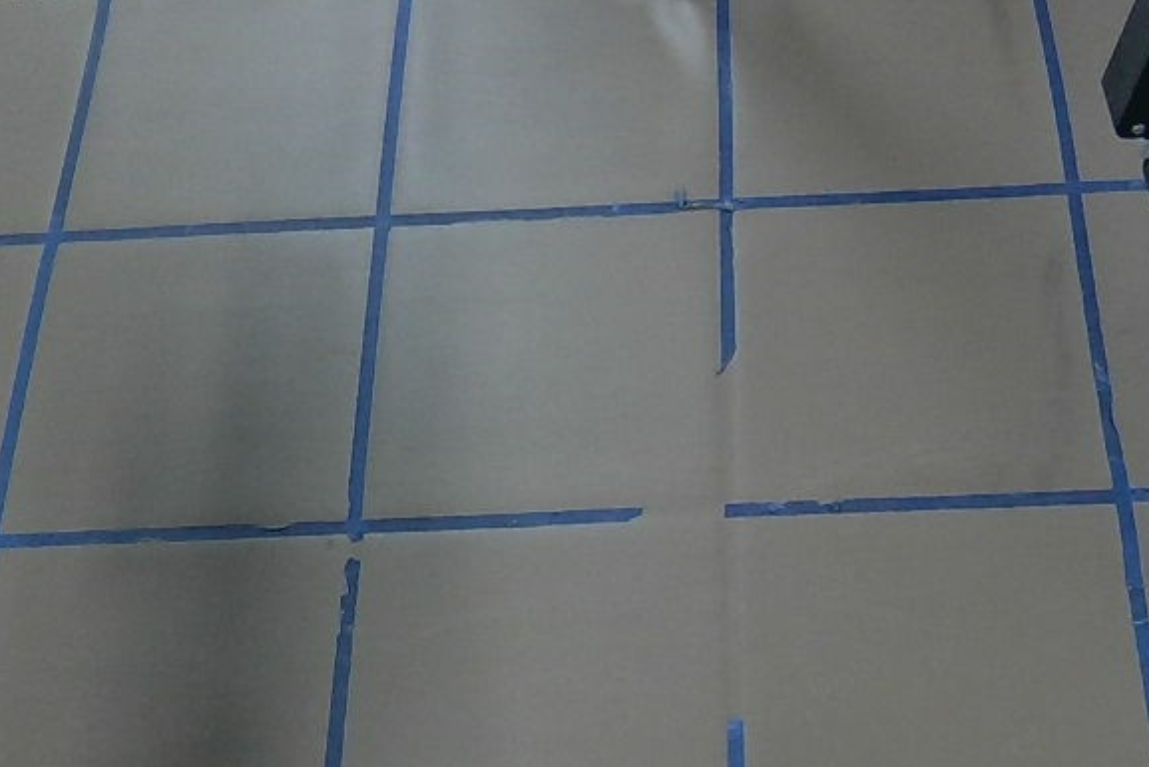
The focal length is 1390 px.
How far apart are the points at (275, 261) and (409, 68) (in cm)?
18.7
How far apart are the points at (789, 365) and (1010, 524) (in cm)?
18.1
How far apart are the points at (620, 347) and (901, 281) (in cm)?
19.6
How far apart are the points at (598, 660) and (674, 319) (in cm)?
24.8
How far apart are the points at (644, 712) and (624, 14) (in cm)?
55.0
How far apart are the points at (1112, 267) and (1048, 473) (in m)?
0.16
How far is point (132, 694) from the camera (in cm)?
86.0
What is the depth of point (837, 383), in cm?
91.7
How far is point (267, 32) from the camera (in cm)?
108.1
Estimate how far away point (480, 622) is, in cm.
86.6
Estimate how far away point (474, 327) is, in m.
0.95
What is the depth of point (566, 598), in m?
0.87
